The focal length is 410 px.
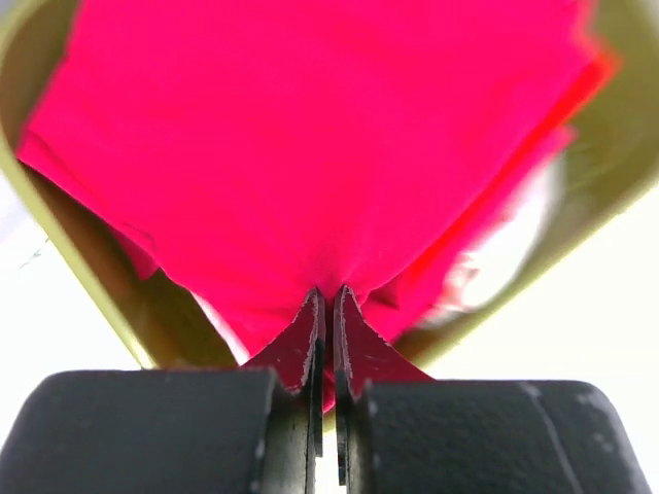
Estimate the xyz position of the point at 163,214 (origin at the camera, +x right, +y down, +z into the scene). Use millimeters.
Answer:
(-83, -17, 194)

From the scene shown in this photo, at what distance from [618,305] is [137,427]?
1.801 feet

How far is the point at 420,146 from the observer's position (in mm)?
173

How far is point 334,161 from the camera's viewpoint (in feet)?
0.568

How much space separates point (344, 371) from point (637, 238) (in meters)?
0.521

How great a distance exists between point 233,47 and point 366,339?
0.495ft

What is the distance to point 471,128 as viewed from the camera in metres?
0.176

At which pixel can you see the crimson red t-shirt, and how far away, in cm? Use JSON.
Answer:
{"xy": [309, 134], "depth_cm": 17.6}

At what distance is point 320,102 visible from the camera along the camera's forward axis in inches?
6.86

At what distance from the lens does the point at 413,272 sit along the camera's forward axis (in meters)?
0.205

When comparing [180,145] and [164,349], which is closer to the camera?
[180,145]

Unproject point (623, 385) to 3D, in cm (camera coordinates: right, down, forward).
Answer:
(32.7, 15.5, 45.3)

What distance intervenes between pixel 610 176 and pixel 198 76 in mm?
269

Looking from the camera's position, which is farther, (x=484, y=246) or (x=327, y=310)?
(x=484, y=246)

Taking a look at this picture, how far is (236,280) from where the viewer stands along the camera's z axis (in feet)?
0.599

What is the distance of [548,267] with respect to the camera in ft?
0.748

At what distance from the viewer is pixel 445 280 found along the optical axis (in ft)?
0.730
